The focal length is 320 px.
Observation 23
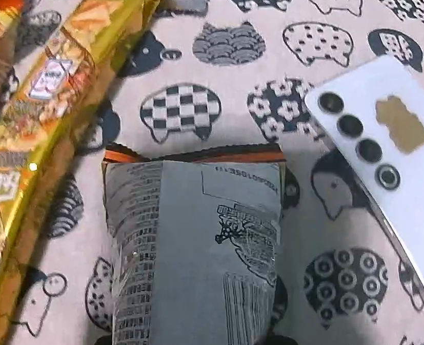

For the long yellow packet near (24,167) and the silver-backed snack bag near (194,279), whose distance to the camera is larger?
The long yellow packet
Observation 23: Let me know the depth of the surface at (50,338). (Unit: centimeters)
11.7 cm
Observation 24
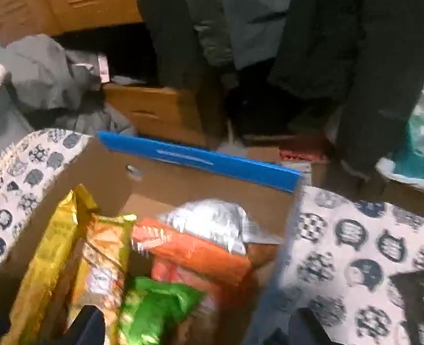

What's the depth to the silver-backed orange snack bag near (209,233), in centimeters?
21.5 cm
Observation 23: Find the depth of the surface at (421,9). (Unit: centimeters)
16.9 cm
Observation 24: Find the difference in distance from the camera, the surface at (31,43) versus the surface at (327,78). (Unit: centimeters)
17.4 cm
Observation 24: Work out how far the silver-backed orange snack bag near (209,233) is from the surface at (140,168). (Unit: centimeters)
16.3 cm
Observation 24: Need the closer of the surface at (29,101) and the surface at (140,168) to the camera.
The surface at (140,168)
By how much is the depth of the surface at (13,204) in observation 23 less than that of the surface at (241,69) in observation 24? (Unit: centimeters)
47.5 cm
